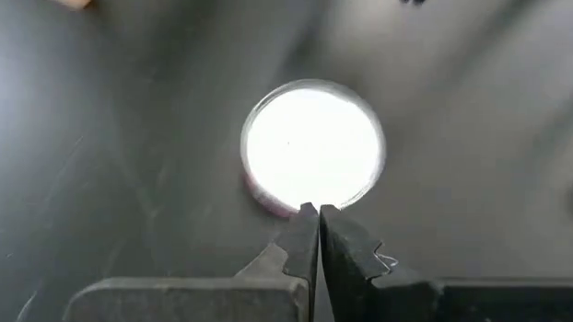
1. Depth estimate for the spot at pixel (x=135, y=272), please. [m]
It's 0.171m away.
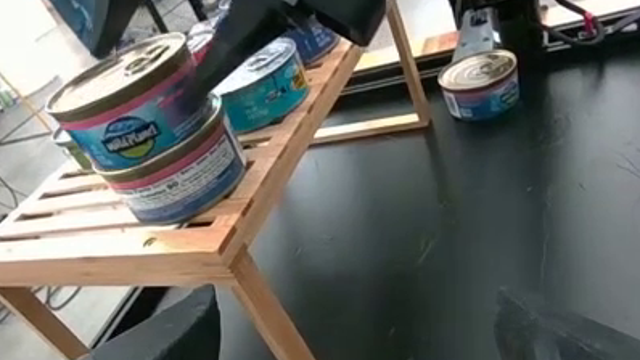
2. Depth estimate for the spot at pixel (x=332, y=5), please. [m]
It's 0.234m away.
